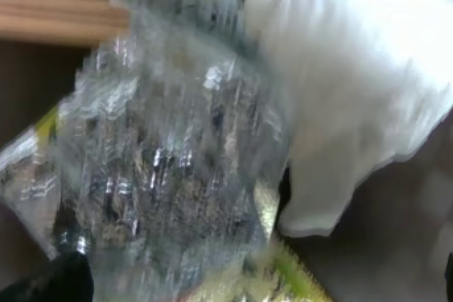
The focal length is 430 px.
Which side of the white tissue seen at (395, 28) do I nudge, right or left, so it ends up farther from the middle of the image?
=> Left.
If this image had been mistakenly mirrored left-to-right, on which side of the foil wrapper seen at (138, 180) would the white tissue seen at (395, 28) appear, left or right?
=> Left.
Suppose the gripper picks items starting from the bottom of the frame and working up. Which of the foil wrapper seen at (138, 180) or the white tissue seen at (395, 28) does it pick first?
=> The foil wrapper.
